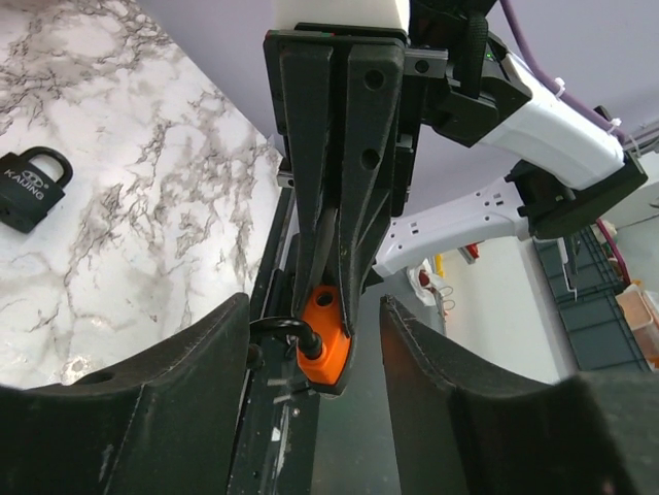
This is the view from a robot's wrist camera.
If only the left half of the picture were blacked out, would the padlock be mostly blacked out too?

yes

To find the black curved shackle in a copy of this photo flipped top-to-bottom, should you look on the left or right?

left

